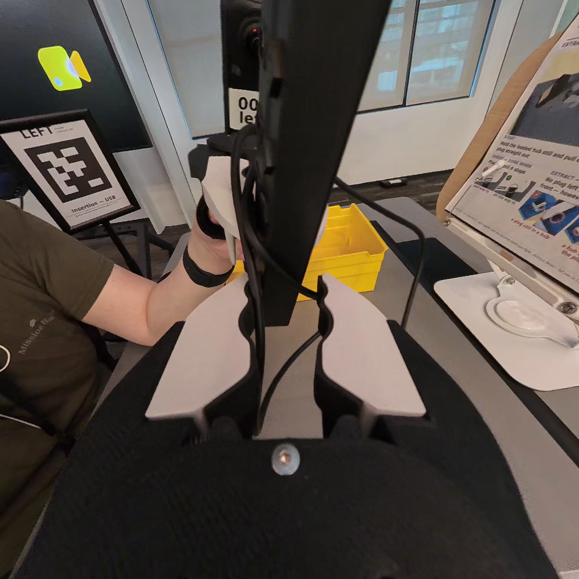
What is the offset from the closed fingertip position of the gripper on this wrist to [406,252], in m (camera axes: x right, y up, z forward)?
(0.277, 0.081, 0.425)

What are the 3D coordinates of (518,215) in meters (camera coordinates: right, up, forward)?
(0.277, 0.089, 0.294)

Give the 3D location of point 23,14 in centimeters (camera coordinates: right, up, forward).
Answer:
(-103.3, 106.4, 94.2)

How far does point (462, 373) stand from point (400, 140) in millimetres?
3150

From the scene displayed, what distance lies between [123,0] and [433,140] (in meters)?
3.112

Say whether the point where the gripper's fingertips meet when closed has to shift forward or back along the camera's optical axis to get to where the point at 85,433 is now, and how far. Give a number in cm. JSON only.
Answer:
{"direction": "back", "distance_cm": 8.7}

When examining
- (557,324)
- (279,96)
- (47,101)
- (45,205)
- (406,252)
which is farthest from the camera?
(47,101)

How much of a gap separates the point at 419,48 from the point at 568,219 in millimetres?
3186

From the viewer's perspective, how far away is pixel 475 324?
0.389m

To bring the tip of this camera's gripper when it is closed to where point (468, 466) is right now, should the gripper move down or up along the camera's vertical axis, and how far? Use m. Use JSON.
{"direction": "down", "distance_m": 0.045}

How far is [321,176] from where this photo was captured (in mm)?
79

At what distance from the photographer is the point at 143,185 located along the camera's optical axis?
7.994ft

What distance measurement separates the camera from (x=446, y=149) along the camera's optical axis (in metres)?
2.835

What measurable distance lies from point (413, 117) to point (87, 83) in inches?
112.40

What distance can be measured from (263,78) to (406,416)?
0.102 meters

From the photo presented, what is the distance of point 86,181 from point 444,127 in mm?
3377

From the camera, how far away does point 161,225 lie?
2.667 metres

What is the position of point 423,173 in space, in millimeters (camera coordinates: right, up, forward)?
(1636, 1422, 2972)

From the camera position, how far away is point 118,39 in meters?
1.849

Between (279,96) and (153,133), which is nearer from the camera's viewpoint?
(279,96)

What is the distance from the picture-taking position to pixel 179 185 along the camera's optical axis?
8.109 feet

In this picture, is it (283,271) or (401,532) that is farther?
(283,271)

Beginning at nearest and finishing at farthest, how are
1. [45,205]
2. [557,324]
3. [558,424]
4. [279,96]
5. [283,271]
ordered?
[279,96] → [283,271] → [558,424] → [557,324] → [45,205]

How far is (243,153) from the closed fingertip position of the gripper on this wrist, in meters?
0.104

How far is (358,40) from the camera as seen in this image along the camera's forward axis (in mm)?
54

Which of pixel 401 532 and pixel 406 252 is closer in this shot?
pixel 401 532

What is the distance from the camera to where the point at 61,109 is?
1122mm
